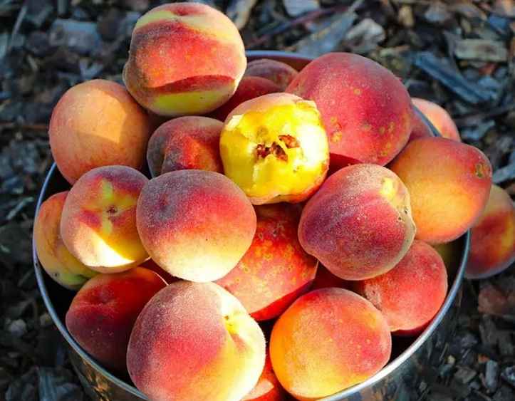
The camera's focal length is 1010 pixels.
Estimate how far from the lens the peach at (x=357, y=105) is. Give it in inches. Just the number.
23.1
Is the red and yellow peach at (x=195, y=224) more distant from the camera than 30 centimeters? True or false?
True
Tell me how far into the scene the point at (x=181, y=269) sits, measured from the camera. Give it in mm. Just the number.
532
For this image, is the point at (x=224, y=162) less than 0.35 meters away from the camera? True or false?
False
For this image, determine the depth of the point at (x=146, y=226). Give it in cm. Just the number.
53.2
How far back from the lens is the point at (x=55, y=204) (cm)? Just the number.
60.5
